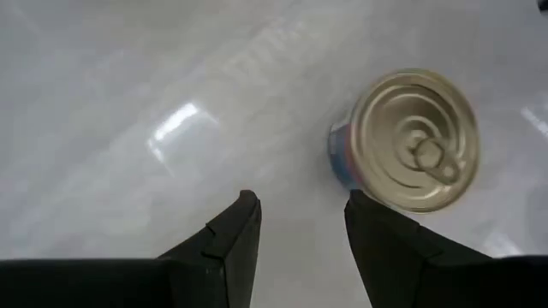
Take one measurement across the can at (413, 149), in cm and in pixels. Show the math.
Real size: about 8.1 cm
Endpoints: (361, 97), (459, 195)
Size in pixels = sqrt((459 - 361)^2 + (195 - 97)^2) = 139 px
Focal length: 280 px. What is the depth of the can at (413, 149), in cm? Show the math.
Distance from the camera = focal length * real size / size in pixels = 280 * 8.1 / 139 = 16.3 cm
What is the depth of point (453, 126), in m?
0.166
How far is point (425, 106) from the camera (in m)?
0.163
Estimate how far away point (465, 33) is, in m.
0.230
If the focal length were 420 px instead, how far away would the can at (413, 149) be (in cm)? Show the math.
Distance from the camera = focal length * real size / size in pixels = 420 * 8.1 / 139 = 24.5 cm
